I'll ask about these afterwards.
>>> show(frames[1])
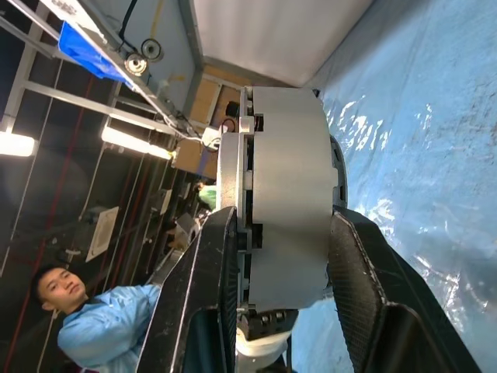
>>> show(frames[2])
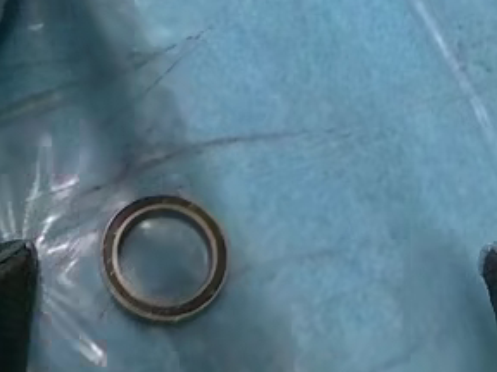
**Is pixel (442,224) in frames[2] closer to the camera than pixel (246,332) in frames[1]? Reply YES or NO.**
YES.

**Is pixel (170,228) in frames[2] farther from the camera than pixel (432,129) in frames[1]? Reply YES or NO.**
NO.

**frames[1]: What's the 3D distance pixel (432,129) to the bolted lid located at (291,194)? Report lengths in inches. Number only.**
11.0

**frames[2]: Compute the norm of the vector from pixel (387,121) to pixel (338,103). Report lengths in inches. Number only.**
0.4

